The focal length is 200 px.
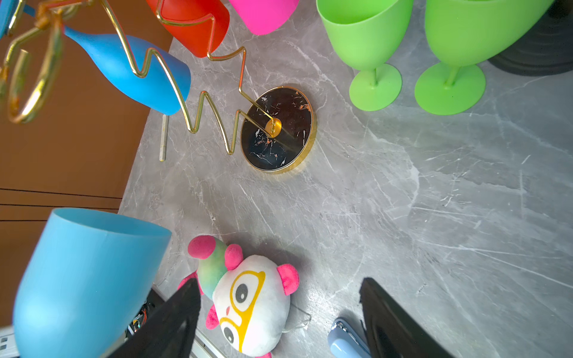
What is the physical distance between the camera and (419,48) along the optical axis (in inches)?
11.66

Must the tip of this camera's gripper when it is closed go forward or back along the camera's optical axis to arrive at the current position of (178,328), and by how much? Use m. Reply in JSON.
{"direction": "back", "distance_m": 0.018}

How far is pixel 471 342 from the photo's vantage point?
0.219 metres

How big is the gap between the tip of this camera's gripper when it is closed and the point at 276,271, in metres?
0.217

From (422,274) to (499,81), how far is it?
24.2 centimetres

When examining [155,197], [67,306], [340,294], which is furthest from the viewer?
[155,197]

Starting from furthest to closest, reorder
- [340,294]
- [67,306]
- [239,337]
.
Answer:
[340,294], [239,337], [67,306]

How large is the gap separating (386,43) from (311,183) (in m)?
0.202

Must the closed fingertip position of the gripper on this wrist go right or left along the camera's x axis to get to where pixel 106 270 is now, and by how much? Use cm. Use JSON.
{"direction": "left", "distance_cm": 11.3}

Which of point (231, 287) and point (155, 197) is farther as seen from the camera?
point (155, 197)

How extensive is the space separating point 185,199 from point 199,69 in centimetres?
33.2

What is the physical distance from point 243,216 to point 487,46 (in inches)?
14.73

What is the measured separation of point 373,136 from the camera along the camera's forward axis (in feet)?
1.000

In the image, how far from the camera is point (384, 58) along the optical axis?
21.5cm

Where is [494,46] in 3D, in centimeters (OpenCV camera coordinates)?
(17.4, -9.6, 16.2)

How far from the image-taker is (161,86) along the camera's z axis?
0.896 ft

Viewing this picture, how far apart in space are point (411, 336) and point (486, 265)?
0.256 m

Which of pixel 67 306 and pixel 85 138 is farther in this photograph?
pixel 85 138

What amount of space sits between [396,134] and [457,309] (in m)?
0.210

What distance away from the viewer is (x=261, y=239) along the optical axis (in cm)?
36.4

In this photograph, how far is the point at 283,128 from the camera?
0.361 meters

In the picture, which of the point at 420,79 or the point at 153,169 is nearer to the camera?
the point at 420,79

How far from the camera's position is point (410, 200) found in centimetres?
26.8

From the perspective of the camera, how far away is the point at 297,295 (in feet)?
1.036

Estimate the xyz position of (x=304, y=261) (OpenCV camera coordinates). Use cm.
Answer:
(4.0, 13.2, 32.1)

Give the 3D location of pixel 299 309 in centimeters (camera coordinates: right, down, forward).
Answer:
(3.1, 19.8, 31.0)

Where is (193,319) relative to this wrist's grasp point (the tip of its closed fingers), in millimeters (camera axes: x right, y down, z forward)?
(-37, 9, -7)
